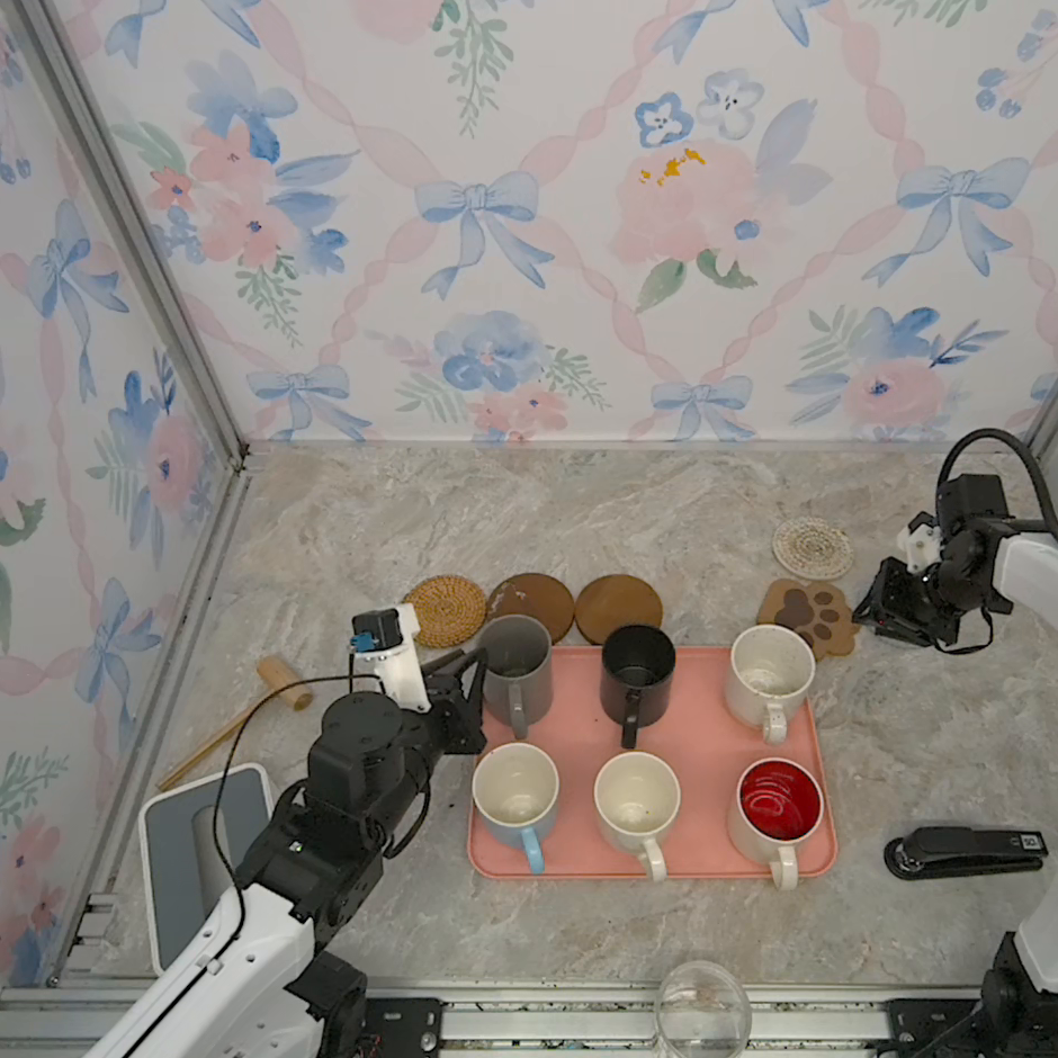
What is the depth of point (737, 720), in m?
0.939
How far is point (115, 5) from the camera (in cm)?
81.4
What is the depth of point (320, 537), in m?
1.129
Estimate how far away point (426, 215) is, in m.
0.990
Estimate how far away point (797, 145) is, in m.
0.933
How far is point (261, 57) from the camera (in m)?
0.854
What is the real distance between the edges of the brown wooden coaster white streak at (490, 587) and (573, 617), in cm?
11.3
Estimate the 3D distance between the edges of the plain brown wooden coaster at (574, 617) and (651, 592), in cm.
10.3
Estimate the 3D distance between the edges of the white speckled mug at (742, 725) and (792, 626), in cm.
12.1
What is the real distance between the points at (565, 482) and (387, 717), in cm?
63.3
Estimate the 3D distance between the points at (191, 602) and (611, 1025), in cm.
73.4
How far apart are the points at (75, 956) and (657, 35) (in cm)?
108.1
